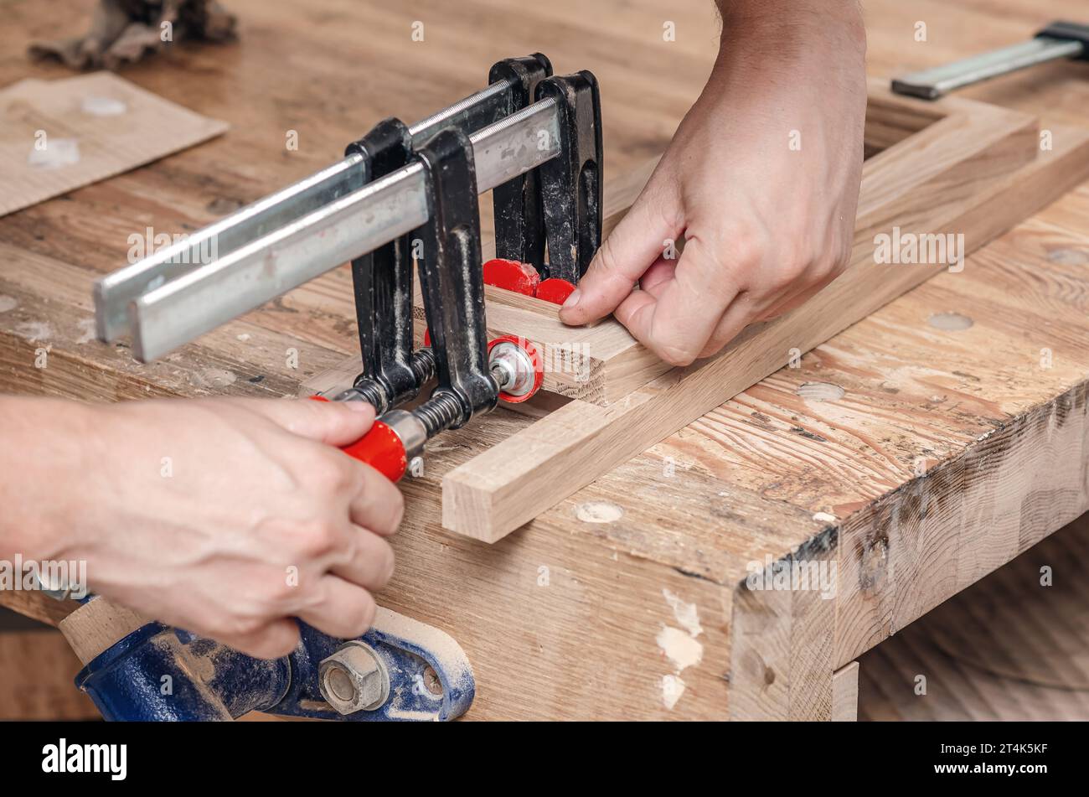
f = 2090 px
Measured across, the hex nut on vise located at 354,679 comes to 1.2 inches.
The distance from the camera to the hex nut on vise located at 354,679 comes out to 35.6 inches.
